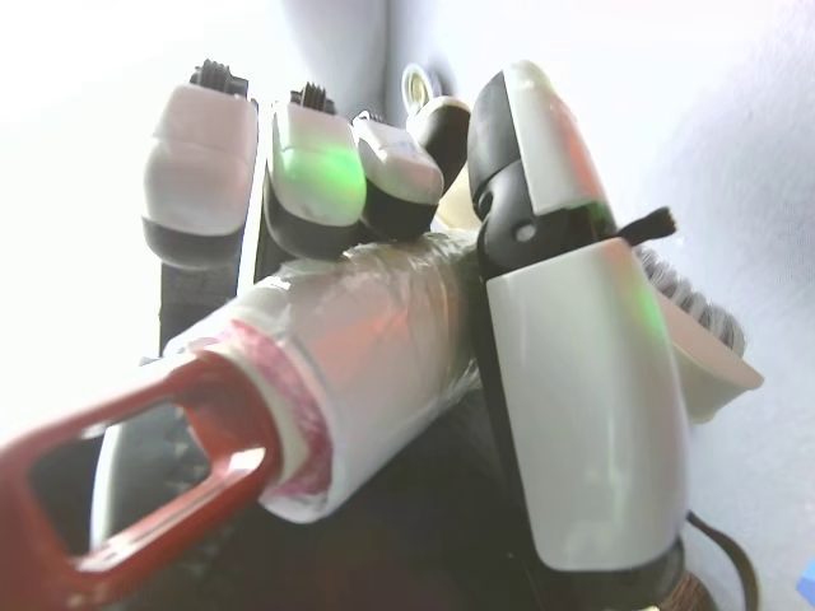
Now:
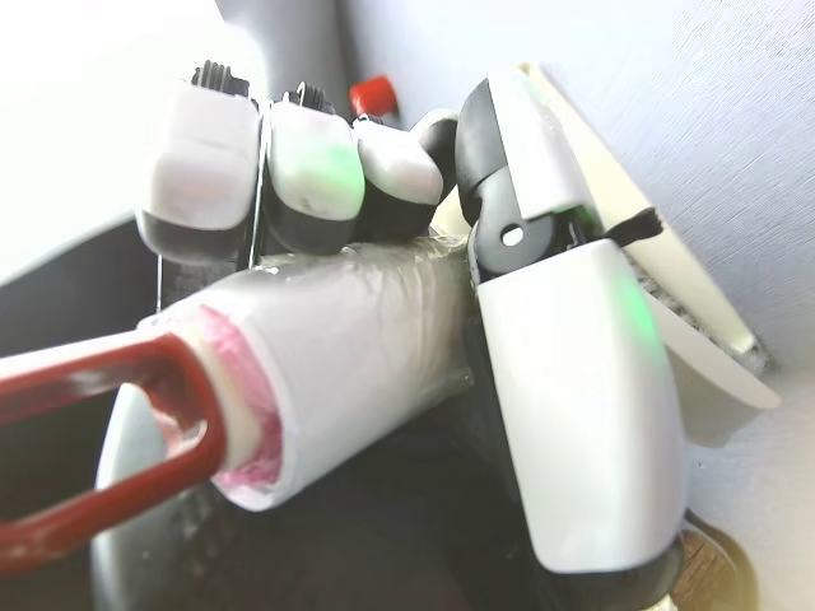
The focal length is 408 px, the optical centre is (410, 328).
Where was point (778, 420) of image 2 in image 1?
[692, 455]
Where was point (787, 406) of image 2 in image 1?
[694, 444]
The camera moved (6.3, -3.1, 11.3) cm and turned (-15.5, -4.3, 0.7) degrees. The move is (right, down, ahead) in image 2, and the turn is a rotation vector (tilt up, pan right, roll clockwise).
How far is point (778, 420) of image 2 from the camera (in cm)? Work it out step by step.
Same point in image 1: (692, 455)
Lens distortion: too large to triangulate
Depth ≈ 18.0 cm
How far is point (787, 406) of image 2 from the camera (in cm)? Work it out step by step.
Same point in image 1: (694, 444)
Lens distortion: too large to triangulate
Depth ≈ 17.2 cm
